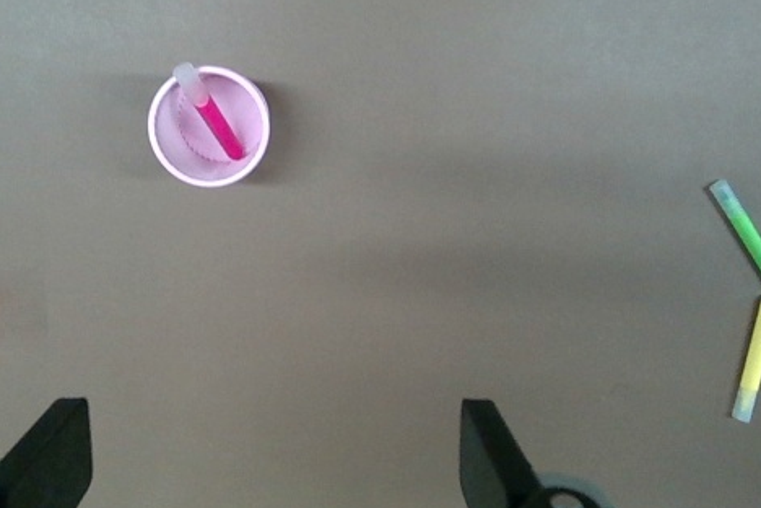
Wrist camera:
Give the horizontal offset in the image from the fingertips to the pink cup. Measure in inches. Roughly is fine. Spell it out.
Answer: Four inches to the left.
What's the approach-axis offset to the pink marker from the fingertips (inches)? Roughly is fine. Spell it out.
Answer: Thirteen inches.
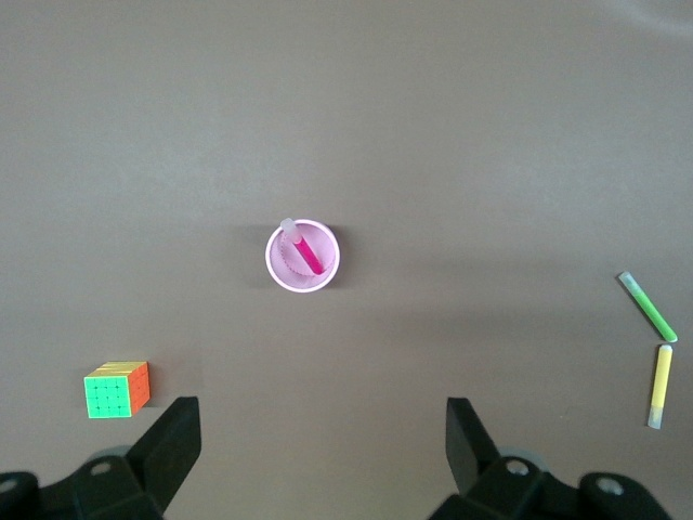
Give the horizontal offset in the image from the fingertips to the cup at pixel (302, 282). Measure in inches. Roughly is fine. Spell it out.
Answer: Two inches to the left.
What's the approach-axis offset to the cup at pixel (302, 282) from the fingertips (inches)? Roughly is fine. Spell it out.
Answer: Sixteen inches.
